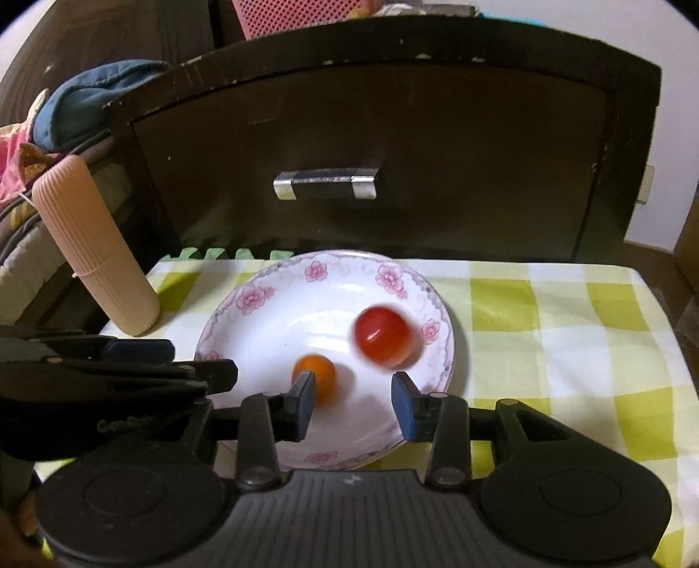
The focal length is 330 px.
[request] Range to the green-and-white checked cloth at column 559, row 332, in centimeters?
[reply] 21.7 cm
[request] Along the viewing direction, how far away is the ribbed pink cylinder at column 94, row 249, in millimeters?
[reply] 211 mm
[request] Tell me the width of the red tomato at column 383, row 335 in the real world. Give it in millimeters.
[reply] 44 mm
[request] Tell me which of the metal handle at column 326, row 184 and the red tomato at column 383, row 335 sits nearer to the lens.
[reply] The red tomato
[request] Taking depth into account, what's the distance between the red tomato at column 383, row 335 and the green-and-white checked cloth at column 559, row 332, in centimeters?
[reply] 14.2 cm
